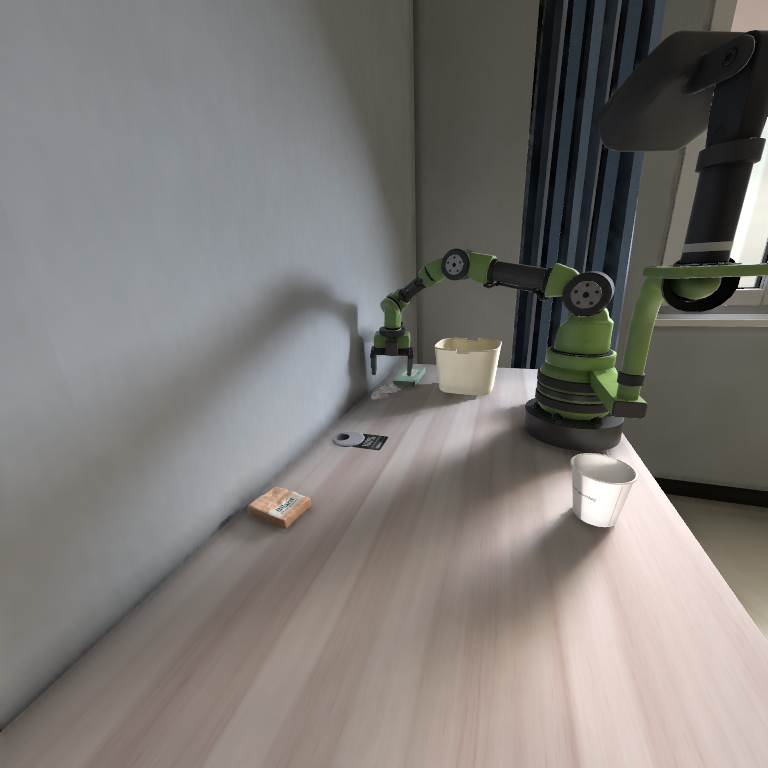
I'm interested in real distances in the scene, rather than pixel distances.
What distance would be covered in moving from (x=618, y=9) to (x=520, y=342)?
112.5 centimetres

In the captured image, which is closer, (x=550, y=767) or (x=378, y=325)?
(x=550, y=767)

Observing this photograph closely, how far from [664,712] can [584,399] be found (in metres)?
0.44

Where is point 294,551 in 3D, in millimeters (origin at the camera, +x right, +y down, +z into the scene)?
(-113, 212, 429)

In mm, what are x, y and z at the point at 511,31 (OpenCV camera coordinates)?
(414, -1143, 1101)

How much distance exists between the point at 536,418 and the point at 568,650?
0.42m

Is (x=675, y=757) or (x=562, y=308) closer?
(x=675, y=757)

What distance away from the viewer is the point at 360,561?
16.14 inches

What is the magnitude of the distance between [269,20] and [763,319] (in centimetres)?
179.6

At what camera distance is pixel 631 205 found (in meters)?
1.23

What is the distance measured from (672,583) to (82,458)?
0.61 metres

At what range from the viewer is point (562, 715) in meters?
0.26

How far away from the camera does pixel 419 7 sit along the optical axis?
1.16m

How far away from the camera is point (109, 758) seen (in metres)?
0.25

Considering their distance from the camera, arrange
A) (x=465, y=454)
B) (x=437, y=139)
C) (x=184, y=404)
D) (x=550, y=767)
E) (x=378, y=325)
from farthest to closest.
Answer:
(x=437, y=139) > (x=378, y=325) > (x=465, y=454) > (x=184, y=404) > (x=550, y=767)

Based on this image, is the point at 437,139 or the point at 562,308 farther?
the point at 562,308

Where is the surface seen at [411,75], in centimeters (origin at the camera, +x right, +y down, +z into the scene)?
(9.7, -108.7, 119.6)

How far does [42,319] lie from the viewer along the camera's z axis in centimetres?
28.0

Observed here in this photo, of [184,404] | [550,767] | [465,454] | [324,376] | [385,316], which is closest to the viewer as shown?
[550,767]

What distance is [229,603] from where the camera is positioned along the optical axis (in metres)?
0.36

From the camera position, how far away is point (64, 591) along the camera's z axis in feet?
1.01

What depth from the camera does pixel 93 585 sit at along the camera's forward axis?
0.33 meters

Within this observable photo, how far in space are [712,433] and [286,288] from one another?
1912mm
